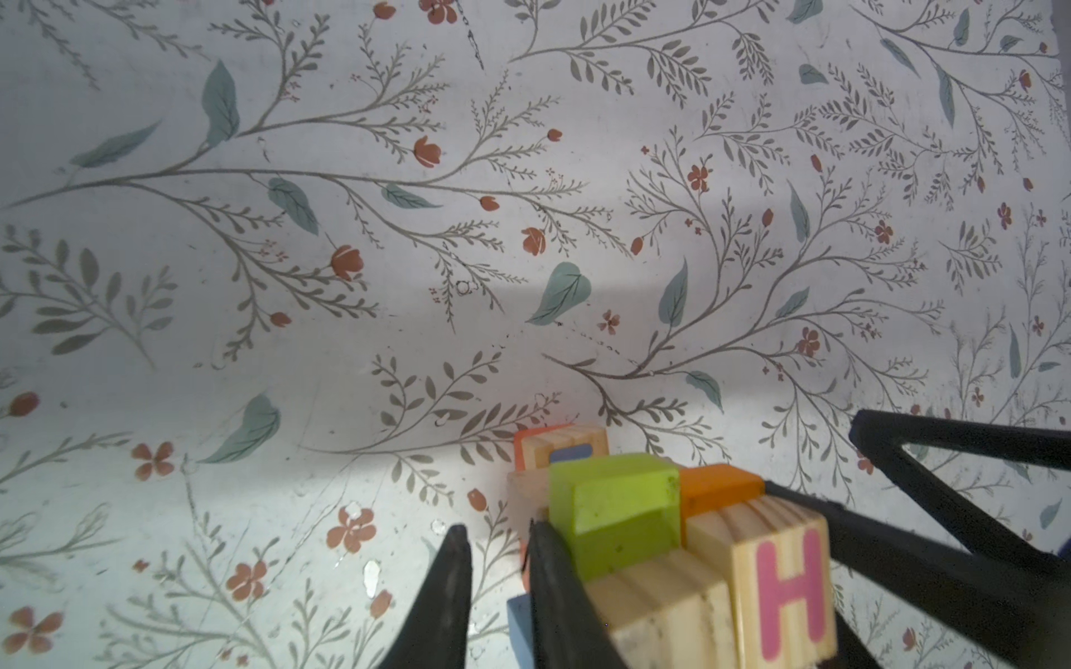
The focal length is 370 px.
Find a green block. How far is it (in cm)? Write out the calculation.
Pixel: (615, 498)
Opposite edges: (551, 524), (679, 509)
Apparent size = sqrt((679 - 551)^2 + (524 - 509)^2) = 129 px
Real size ≈ 3.2 cm
Depth = focal length * real size / apparent size = 370 * 3.2 / 129 = 9.2 cm
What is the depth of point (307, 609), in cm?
13.6
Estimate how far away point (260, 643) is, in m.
0.132
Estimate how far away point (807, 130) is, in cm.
21.5
